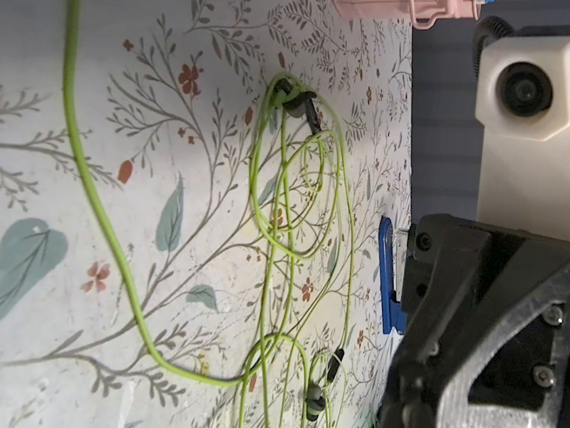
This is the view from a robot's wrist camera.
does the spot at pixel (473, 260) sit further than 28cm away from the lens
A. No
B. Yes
A.
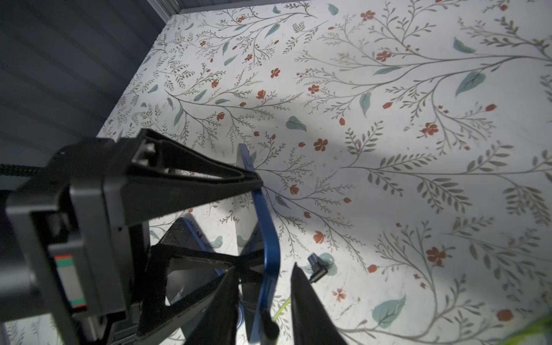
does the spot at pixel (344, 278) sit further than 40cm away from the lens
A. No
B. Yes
A.
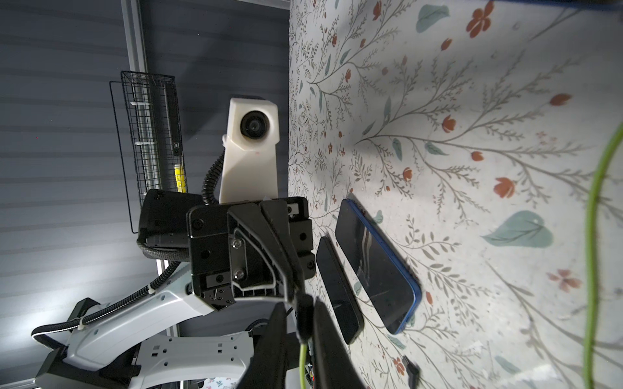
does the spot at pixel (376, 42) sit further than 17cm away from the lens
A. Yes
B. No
A.
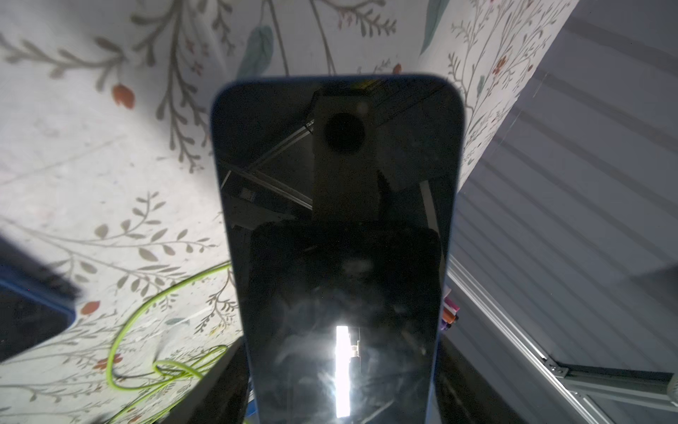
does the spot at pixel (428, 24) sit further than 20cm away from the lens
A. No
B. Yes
A.
